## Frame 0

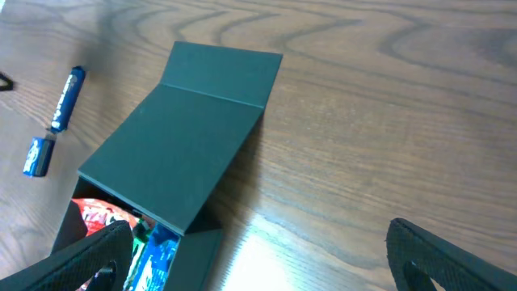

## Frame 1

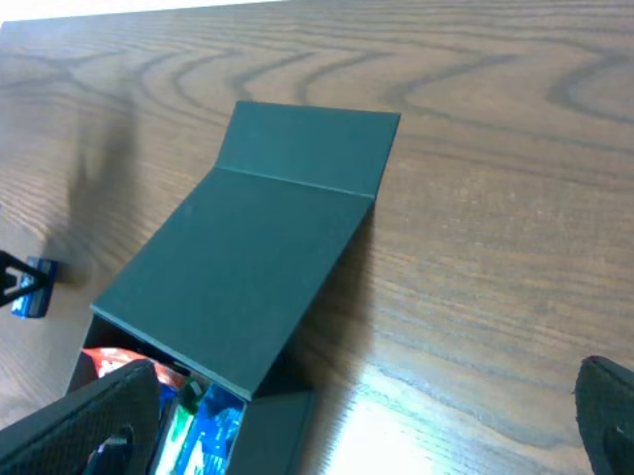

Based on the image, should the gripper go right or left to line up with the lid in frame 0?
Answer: left
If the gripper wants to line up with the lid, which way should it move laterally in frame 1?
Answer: left
